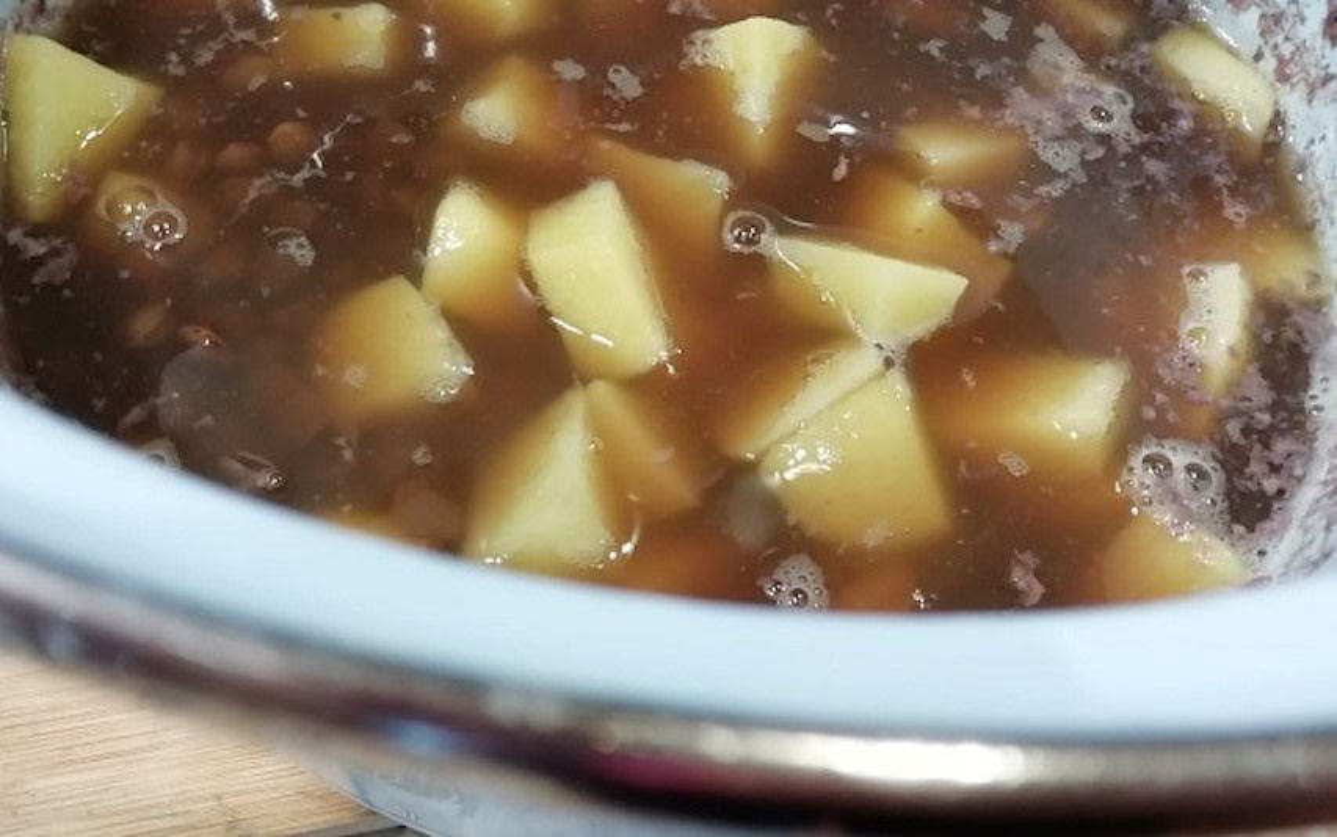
Question: Planning a pinch grasp: is the diced potato at column 1039, row 416 narrower than the 0.03 metres finger gap?
1. No
2. Yes
Answer: 2

Question: The diced potato at column 1039, row 416, length end to end?
1. 0.017 metres
2. 0.029 metres
3. 0.049 metres
4. 0.010 metres
Answer: 2

